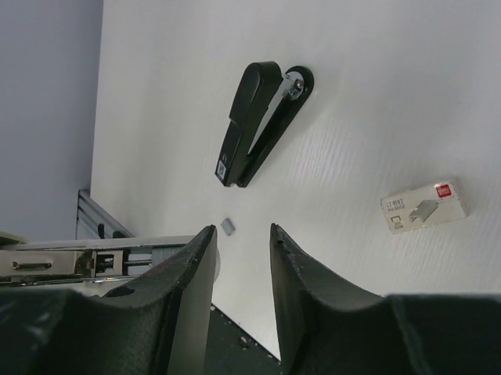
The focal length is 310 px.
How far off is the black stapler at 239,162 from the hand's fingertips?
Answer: approx. 19.4 cm
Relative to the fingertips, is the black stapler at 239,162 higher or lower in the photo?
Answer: higher
